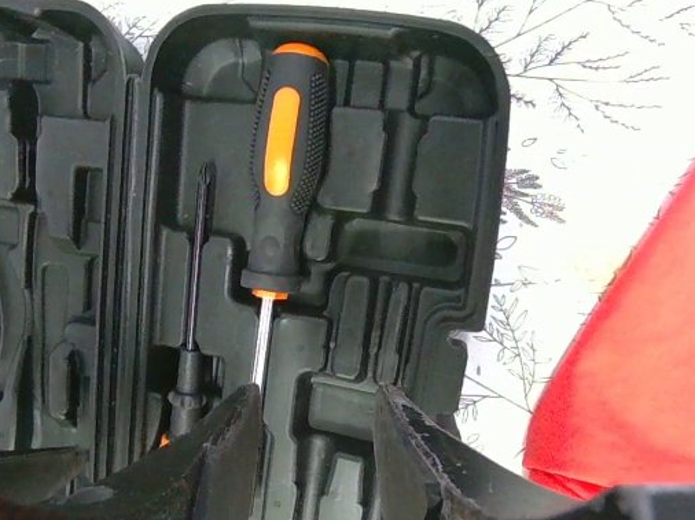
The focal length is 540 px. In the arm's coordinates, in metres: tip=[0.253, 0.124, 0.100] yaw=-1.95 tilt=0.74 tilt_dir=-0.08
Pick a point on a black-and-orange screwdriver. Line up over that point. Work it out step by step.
Black-and-orange screwdriver: at (293, 95)
Where the gripper would land: (364, 344)
Error right in the picture: about -0.026 m
Error up in the picture: about 0.096 m
Picture right, in the arm's axes = (cos(yaw), sin(yaw)) = (cos(-1.95), sin(-1.95)) = (-0.370, -0.929)
Picture up, in the arm's axes = (-sin(yaw), cos(yaw)) = (0.929, -0.370)
Move = error right * picture right + error up * picture up = -0.026 * (-0.370, -0.929) + 0.096 * (0.929, -0.370) = (0.099, -0.011) m
New position = tip + move = (0.253, 0.124) + (0.099, -0.011) = (0.352, 0.113) m
Distance to move = sqrt(0.099^2 + (-0.011)^2) = 0.100 m
Lined up already (within 0.02 m)? 0.100 >= 0.02, so no
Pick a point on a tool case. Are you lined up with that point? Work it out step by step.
Tool case: at (40, 152)
Where the gripper would land: (364, 344)
Error right in the picture: about -0.148 m
Error up in the picture: about 0.081 m
Picture right, in the arm's axes = (cos(yaw), sin(yaw)) = (cos(-1.95), sin(-1.95)) = (-0.370, -0.929)
Picture up, in the arm's axes = (-sin(yaw), cos(yaw)) = (0.929, -0.370)
Move = error right * picture right + error up * picture up = -0.148 * (-0.370, -0.929) + 0.081 * (0.929, -0.370) = (0.130, 0.108) m
New position = tip + move = (0.253, 0.124) + (0.130, 0.108) = (0.383, 0.232) m
Distance to move = sqrt(0.130^2 + 0.108^2) = 0.169 m
Lined up (within 0.02 m)? 0.169 >= 0.02, so no
